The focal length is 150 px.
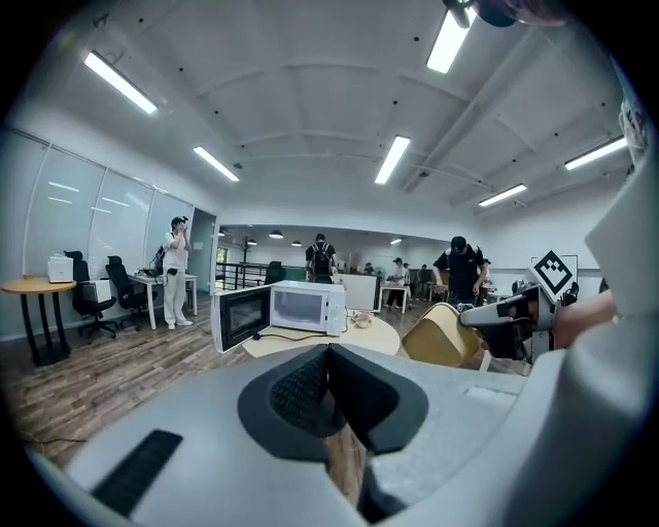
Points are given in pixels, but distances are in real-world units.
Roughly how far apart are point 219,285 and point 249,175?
384.3 centimetres

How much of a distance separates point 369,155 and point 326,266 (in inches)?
107.80

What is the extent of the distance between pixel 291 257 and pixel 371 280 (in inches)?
127.34

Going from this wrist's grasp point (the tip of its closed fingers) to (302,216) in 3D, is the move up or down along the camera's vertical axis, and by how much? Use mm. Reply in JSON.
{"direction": "up", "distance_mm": 1323}

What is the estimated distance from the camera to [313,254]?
259.6 centimetres

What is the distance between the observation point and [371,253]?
18.080ft

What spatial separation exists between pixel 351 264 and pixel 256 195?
381.9 centimetres

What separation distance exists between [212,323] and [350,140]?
371.1 cm

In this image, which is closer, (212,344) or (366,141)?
(212,344)

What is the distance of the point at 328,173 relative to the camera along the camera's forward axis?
393.0cm

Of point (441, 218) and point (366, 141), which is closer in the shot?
point (366, 141)

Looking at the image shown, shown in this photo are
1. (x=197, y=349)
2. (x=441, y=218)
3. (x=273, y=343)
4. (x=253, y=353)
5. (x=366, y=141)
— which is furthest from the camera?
(x=441, y=218)

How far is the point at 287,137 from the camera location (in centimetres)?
274.7

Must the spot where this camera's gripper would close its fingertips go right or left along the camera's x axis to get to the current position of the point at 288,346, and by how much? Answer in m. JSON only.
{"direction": "left", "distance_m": 0.201}

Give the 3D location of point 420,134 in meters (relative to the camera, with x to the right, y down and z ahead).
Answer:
(1.697, -2.436, 2.142)

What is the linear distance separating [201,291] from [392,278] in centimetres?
592.6

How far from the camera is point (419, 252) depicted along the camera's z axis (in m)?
5.279

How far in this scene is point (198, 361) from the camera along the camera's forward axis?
1.243 metres

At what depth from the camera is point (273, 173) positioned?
3.971 metres

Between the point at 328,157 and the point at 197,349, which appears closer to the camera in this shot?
the point at 197,349

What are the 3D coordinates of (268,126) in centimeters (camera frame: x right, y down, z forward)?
(-123.2, -280.6, 240.1)

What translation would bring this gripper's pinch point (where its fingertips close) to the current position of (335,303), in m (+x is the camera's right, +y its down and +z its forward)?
(0.023, 0.150, 0.699)

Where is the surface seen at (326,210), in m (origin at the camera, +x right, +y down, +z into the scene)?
(-0.064, -1.424, 3.939)

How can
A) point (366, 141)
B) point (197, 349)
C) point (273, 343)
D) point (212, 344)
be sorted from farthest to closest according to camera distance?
point (366, 141) → point (212, 344) → point (197, 349) → point (273, 343)

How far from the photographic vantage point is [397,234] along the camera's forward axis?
12.674 feet

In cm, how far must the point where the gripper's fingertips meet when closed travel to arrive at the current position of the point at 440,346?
20.2

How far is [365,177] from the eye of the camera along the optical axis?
3884mm
